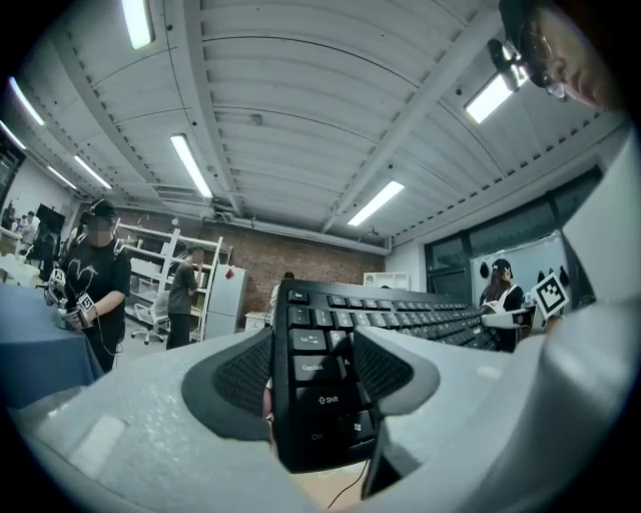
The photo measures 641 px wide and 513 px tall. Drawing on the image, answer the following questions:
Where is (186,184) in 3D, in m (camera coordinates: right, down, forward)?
(-2.407, -1.269, 2.131)

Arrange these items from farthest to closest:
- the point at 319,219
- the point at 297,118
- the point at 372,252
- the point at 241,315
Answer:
the point at 372,252
the point at 319,219
the point at 241,315
the point at 297,118

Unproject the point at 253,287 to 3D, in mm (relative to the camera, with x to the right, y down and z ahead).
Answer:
(-1342, 720, 3032)

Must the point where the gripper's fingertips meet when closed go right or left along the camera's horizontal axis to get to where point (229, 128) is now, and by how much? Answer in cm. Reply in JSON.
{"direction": "left", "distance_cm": 103.3}

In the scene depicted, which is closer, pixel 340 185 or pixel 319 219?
pixel 340 185

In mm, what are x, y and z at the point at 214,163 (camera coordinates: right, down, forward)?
(-1386, -1218, 1640)

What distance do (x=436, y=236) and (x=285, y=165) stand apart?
3163mm

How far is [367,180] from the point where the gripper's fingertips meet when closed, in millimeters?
2014

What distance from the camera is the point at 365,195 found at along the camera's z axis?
7.669ft

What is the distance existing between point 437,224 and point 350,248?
6.787ft

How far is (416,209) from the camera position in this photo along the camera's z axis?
7.986 feet

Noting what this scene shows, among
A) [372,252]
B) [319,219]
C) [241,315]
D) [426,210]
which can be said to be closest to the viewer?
[426,210]

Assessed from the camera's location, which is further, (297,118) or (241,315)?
(241,315)

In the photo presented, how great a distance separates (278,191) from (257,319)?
2.266 metres

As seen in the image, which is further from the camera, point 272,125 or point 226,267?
point 226,267

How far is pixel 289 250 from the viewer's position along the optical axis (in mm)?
3420

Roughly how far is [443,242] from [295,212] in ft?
10.628

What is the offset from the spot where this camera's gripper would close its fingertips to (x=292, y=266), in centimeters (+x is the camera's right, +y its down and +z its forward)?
(-55.0, 23.3, 324.7)

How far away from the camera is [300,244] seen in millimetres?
3522

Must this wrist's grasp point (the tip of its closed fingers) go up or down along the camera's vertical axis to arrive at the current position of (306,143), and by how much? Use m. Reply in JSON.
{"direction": "up", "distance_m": 1.346}

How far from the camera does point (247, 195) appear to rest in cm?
252.9

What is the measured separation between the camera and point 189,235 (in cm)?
287.1

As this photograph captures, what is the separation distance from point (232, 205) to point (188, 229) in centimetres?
141.4

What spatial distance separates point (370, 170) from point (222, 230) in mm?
3208

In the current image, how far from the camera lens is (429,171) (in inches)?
62.40

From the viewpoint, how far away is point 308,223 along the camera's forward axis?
140.75 inches

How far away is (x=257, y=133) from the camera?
1.426m
